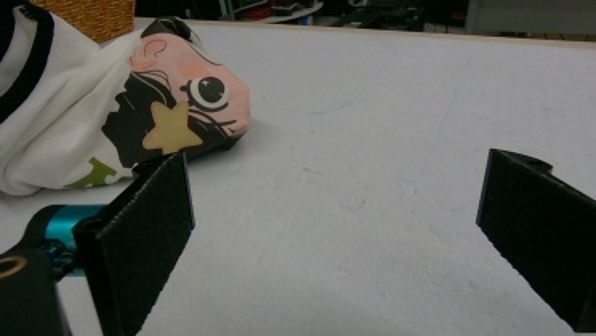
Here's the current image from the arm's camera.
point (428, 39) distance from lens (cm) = 38.2
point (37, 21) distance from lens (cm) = 19.6
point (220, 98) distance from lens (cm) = 21.3
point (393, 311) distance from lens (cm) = 13.4
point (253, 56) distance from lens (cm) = 39.4
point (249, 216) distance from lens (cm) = 18.5
